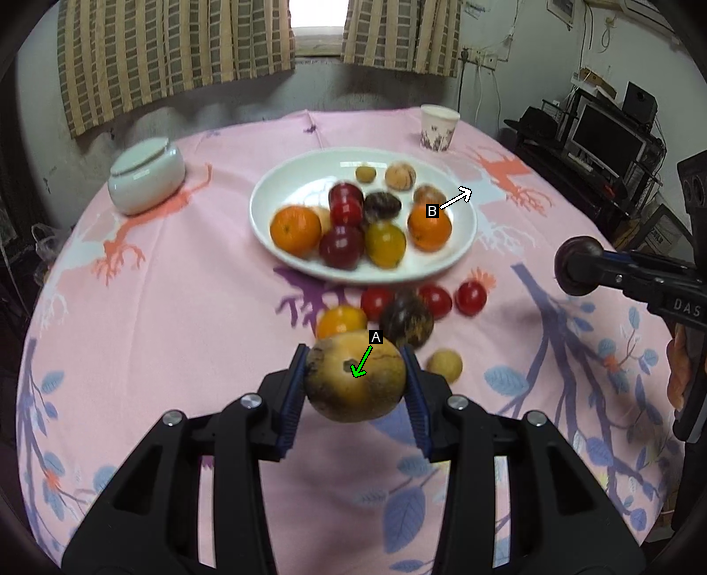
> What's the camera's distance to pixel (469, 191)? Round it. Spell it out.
Fifteen inches
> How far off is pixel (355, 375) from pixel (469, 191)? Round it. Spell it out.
Fifteen inches
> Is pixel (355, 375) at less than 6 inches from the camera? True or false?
True
